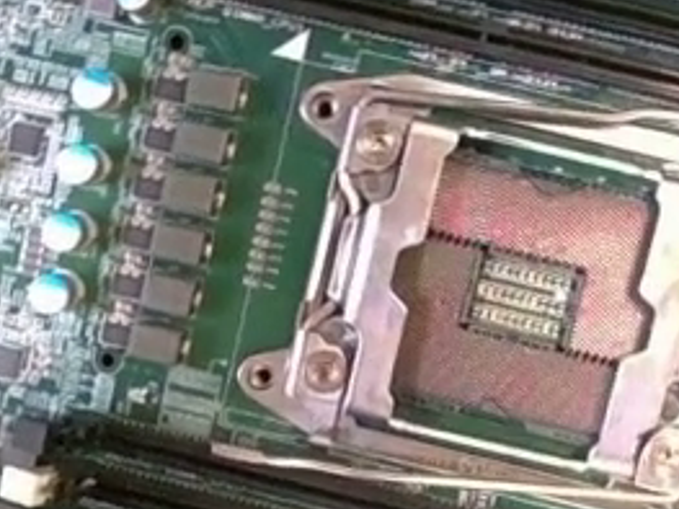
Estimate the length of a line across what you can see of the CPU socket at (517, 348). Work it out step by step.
True size: about 7.5 cm
Endpoints: (498, 486), (553, 107)
Apparent size = sqrt((553 - 498)^2 + (486 - 107)^2) = 383 px
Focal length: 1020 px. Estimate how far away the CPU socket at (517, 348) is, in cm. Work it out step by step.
Depth = focal length * true size / apparent size = 1020 * 7.5 / 383 = 20.0 cm
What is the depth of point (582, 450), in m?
0.202
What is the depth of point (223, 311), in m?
0.209
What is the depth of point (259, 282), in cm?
20.8
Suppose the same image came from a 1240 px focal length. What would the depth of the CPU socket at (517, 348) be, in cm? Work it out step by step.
Depth = focal length * true size / apparent size = 1240 * 7.5 / 383 = 24.3 cm
